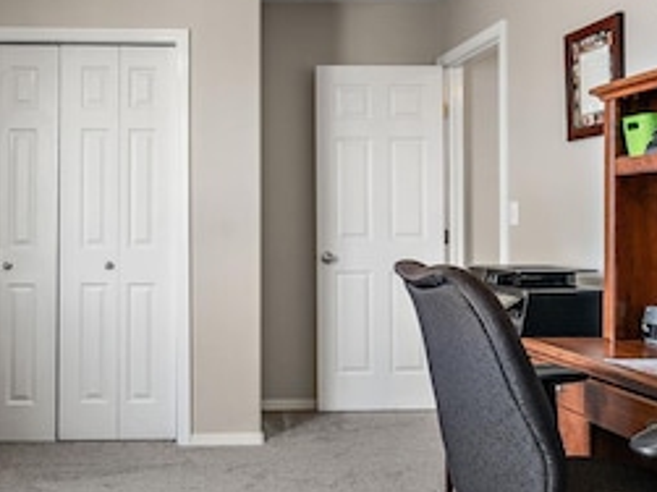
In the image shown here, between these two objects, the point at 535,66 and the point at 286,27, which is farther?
the point at 286,27

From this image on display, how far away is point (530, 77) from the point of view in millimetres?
3798

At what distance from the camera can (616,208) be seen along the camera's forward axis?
248 centimetres

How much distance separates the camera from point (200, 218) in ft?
12.8

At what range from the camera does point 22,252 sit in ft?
12.4

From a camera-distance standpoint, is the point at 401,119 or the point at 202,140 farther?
the point at 401,119

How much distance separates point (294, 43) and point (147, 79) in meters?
1.14

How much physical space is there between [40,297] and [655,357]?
2.76 metres

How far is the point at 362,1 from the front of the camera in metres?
4.74

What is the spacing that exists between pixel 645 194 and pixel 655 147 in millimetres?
163

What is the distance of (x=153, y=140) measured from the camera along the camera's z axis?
12.8 feet

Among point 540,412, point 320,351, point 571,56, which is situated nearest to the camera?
point 540,412

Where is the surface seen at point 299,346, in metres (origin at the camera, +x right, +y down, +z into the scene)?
(-0.20, 0.59, 4.72)

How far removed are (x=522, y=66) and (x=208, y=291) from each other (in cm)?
180

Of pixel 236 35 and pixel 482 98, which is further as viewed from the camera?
pixel 482 98

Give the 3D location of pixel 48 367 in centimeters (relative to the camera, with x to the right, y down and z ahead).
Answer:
(-141, 61, 384)

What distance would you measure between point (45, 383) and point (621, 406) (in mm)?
2764

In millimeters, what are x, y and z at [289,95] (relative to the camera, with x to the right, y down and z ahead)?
(-254, -883, 4688)

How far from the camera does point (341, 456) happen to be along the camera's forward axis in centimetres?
382

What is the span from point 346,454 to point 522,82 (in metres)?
1.91

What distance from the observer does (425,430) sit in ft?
14.1

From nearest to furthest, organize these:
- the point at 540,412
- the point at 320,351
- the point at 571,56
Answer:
the point at 540,412 < the point at 571,56 < the point at 320,351

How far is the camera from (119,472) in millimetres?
3431
